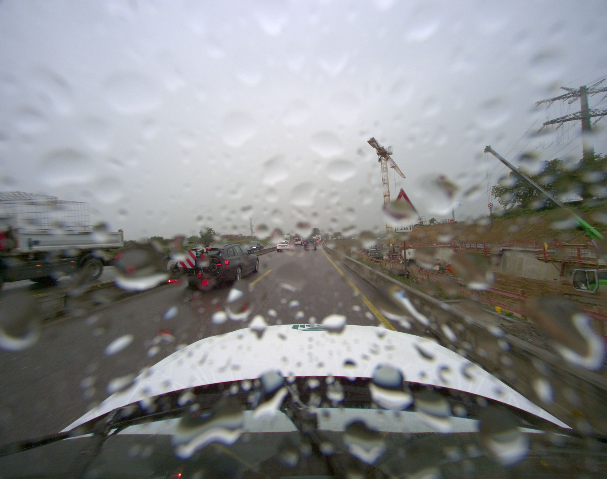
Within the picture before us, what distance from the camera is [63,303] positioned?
4.99 metres

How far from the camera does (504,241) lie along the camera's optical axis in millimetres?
42485

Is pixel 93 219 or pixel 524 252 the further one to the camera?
pixel 524 252

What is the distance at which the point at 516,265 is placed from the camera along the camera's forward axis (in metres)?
35.5

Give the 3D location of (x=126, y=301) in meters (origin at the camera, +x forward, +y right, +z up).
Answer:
(5.37, -4.30, -1.47)

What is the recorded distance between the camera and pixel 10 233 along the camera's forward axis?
290 inches

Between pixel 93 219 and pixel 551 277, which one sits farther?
pixel 551 277

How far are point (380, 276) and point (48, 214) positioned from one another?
1231 centimetres

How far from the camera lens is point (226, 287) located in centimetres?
634

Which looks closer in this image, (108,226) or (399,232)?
(399,232)

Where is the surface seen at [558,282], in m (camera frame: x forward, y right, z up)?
(27.28, 30.16, -5.29)

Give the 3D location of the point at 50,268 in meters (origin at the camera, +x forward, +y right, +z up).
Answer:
(8.38, -9.51, -1.09)

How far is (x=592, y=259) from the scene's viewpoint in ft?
81.8

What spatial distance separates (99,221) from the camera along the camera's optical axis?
10.7 meters

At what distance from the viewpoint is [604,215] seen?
32.0 meters

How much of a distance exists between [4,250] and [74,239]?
2.03 meters

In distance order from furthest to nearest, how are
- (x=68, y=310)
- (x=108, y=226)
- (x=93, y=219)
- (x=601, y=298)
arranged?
1. (x=601, y=298)
2. (x=108, y=226)
3. (x=93, y=219)
4. (x=68, y=310)

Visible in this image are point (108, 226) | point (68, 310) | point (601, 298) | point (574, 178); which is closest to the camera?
point (68, 310)

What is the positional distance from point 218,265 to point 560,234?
48.8 metres

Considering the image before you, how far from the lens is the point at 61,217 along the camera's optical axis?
890 cm

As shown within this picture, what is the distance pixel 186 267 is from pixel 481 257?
52.9 meters

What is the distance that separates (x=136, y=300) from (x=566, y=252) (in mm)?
42244

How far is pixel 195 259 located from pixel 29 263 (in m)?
7.25
